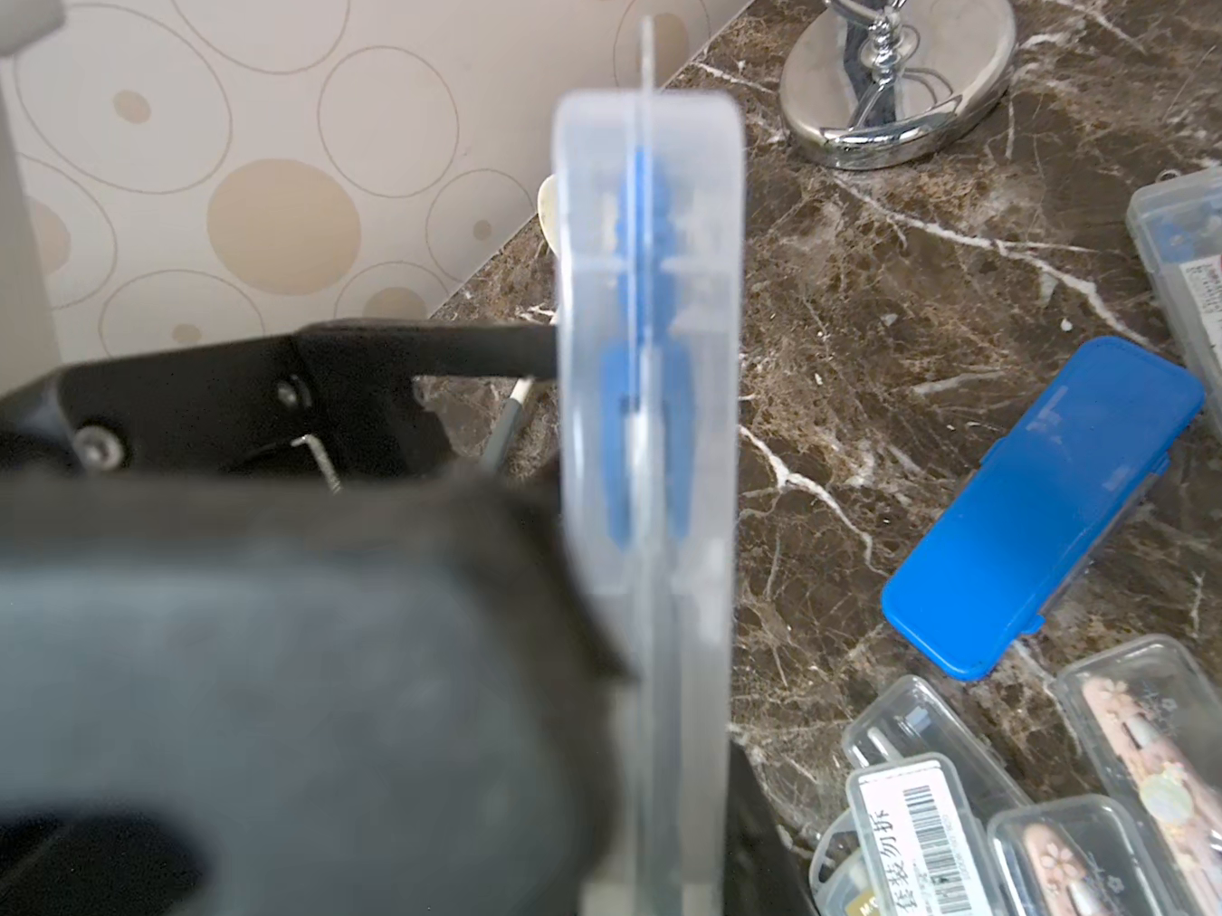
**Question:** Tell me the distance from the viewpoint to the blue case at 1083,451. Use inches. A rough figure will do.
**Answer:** Approximately 10 in.

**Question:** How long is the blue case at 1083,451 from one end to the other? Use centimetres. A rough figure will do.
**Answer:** 16 cm, roughly.

